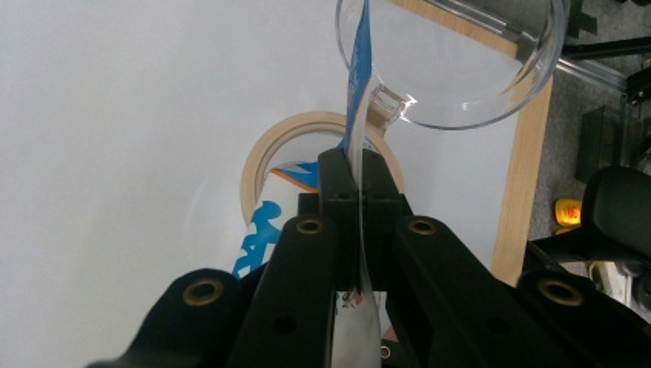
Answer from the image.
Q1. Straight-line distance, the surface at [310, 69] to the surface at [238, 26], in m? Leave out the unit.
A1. 0.067

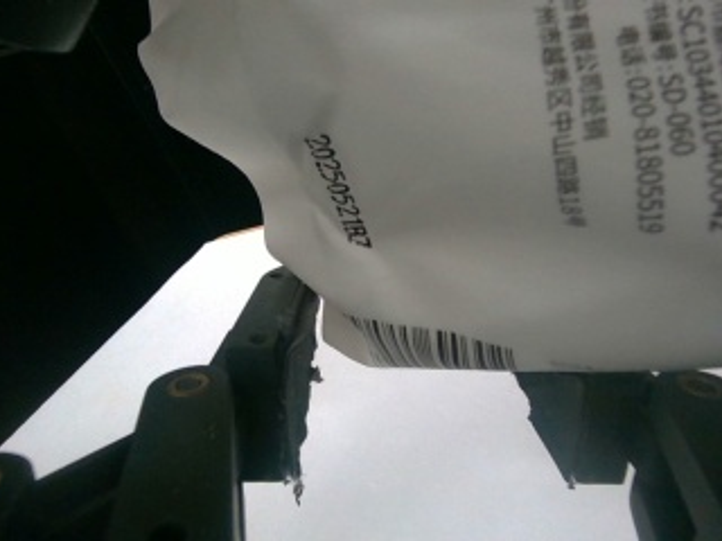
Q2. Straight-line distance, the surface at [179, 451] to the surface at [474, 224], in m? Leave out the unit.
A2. 0.047

